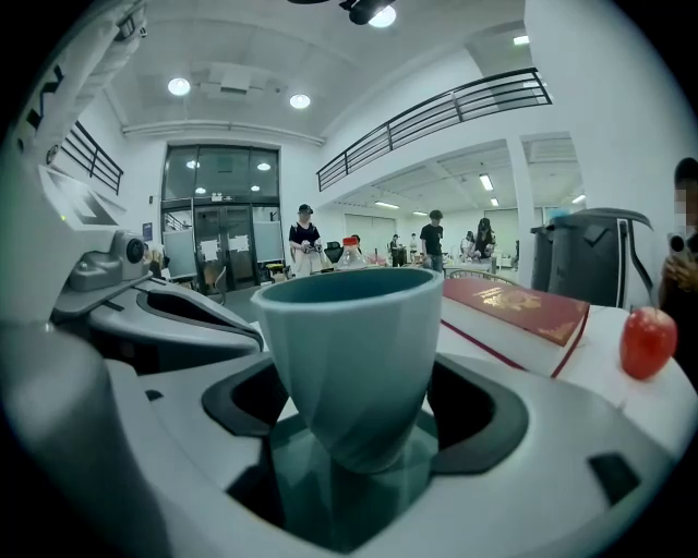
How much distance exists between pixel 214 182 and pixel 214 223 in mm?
1289

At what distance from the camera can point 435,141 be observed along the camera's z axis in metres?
2.142

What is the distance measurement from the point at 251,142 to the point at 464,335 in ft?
21.242

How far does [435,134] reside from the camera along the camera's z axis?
2105 mm

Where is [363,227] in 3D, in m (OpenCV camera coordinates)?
(0.458, -1.874, 6.183)

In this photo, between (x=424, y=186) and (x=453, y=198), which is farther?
(x=453, y=198)

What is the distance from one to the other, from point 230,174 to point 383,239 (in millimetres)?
5897

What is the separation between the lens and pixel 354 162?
3.880m

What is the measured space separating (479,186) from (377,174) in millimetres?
2818

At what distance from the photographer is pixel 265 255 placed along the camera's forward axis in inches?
195.49

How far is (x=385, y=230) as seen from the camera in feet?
21.310

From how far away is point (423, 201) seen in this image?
505.6cm

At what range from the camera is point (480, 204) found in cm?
463.2

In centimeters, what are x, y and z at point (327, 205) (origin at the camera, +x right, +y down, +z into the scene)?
(-82.3, -238.3, 526.9)

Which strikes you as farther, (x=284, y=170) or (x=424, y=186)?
(x=284, y=170)

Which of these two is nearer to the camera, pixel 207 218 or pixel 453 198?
pixel 207 218

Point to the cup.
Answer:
(352, 359)

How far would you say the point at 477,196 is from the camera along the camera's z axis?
4.078 m
